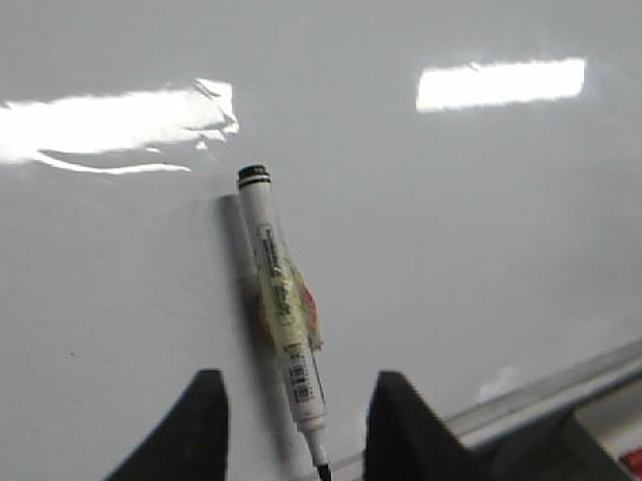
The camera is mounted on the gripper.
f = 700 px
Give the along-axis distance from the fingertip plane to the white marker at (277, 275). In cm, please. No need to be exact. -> 18 cm
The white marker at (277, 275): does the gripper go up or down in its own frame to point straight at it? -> down
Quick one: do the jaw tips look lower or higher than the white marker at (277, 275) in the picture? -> lower
